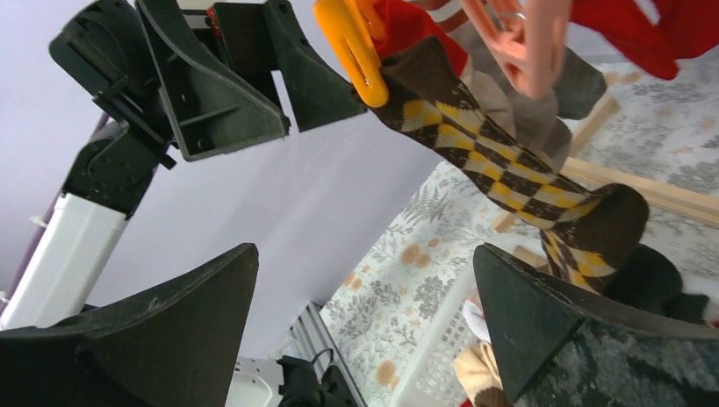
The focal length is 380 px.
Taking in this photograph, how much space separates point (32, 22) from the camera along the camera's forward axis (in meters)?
0.56

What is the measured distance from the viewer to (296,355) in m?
0.80

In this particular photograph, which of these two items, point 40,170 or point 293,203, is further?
point 293,203

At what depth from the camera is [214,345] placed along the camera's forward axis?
0.11 m

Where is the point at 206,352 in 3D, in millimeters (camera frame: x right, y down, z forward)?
(-42, 41, 104)

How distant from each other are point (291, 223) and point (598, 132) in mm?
587

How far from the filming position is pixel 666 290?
29.9cm

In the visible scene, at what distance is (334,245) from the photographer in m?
0.87

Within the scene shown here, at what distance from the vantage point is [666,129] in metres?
0.50

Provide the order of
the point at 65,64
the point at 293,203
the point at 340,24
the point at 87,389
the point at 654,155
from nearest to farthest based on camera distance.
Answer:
the point at 87,389 → the point at 340,24 → the point at 65,64 → the point at 654,155 → the point at 293,203

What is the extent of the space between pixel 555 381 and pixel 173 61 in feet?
0.84

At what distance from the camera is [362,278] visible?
0.79 m

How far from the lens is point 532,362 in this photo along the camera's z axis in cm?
9.6

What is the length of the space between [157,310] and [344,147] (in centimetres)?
73.9

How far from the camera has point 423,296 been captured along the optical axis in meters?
0.64

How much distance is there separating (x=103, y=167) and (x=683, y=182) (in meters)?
0.62

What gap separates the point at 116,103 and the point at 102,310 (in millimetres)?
282

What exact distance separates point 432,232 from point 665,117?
0.39 meters

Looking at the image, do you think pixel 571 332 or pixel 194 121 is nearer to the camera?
pixel 571 332

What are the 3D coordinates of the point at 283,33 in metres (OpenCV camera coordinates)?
(-0.056, -0.125, 0.281)

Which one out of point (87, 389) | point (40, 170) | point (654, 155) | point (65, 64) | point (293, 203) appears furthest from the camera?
point (293, 203)

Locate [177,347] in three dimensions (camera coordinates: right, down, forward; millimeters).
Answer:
(-42, 34, 88)

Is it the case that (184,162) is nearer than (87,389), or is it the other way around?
(87,389)
